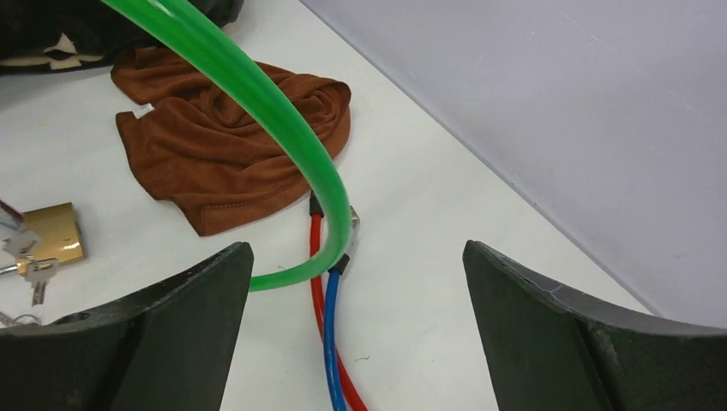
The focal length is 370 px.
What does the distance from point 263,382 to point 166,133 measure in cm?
31.7

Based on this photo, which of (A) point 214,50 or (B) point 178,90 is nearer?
(A) point 214,50

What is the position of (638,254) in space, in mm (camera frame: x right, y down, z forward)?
(427, 74, 567)

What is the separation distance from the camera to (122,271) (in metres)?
0.38

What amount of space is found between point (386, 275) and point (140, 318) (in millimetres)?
401

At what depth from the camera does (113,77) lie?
49.1 centimetres

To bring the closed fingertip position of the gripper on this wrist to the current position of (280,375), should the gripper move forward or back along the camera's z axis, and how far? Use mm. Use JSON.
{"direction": "forward", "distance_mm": 218}

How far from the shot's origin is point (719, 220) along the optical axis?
0.48 meters

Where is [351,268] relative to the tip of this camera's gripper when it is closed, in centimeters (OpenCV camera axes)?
(-1.1, 5.9, 30.5)

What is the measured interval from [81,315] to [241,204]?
14.83 inches

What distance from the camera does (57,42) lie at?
448mm

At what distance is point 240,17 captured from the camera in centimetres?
66.1

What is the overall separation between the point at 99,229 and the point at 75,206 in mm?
39

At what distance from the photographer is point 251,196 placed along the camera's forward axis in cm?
45.3

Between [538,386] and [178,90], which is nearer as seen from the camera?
[538,386]

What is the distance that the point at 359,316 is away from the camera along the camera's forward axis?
42.5 cm

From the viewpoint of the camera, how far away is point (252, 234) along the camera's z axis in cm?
44.1

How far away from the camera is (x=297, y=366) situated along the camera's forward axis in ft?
1.23

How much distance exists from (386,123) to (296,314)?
0.35 metres

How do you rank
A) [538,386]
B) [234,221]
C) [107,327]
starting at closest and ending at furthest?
[107,327]
[538,386]
[234,221]

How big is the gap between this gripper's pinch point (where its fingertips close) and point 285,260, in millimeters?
302

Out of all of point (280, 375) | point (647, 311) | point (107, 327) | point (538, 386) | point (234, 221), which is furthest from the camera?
point (647, 311)

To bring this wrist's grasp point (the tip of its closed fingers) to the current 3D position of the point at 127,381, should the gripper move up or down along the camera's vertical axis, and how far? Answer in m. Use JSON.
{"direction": "down", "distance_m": 0.017}

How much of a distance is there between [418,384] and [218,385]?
1.110ft

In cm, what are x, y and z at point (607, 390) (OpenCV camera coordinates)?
(4.3, 3.2, 6.4)

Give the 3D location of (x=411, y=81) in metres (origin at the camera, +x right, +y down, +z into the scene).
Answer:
(0.094, -0.233, 0.690)
